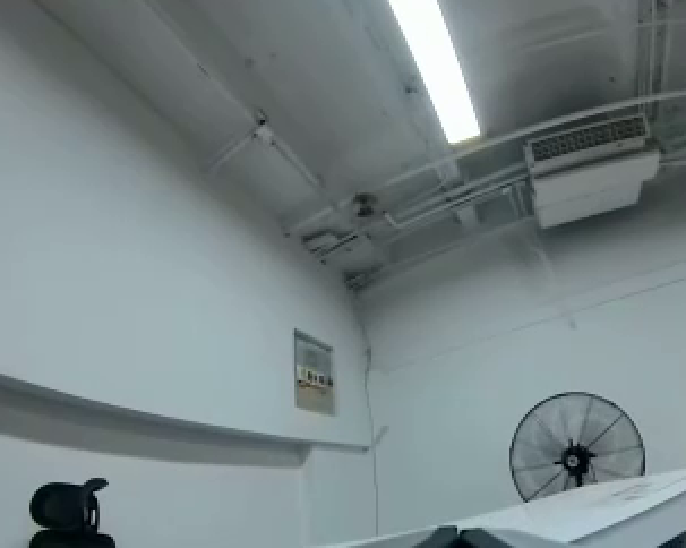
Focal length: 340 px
I want the depth gap: how far behind point (x=650, y=293) is point (x=352, y=318)? Roughly is fine. Write numbers in words.
Answer: one hundred thirty-four centimetres
What's the distance to point (x=198, y=134) from the camera position? Roughly is fine. Write numbers in words.
Answer: two hundred twenty-four centimetres
Report the depth value at point (x=433, y=381). Roughly is fine. Write numbers in words.
Answer: two hundred sixty-seven centimetres
Distance between point (x=453, y=166) and point (x=275, y=105) please
Roughly is fine. Write numbers in words.
Answer: one hundred thirty-three centimetres
